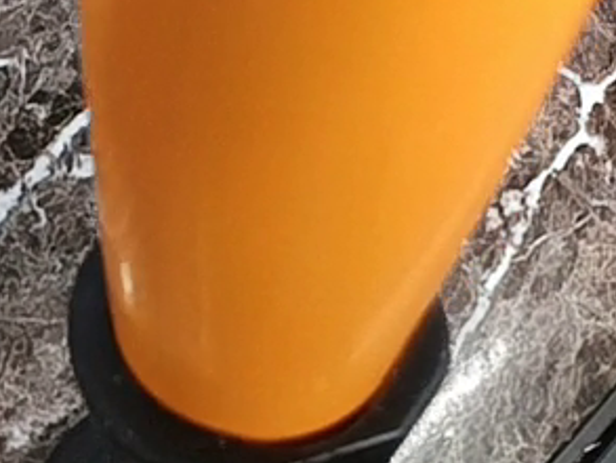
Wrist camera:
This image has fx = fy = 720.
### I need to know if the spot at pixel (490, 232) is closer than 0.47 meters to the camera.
yes

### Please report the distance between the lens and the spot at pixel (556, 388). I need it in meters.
roughly 0.294 meters

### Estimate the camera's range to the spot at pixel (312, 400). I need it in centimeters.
roughly 6.5 centimeters

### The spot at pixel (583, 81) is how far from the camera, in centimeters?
roughly 34.3 centimeters

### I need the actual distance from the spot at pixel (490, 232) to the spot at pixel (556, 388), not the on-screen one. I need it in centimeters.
roughly 7.3 centimeters

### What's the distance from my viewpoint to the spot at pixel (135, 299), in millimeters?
roughly 61 millimeters

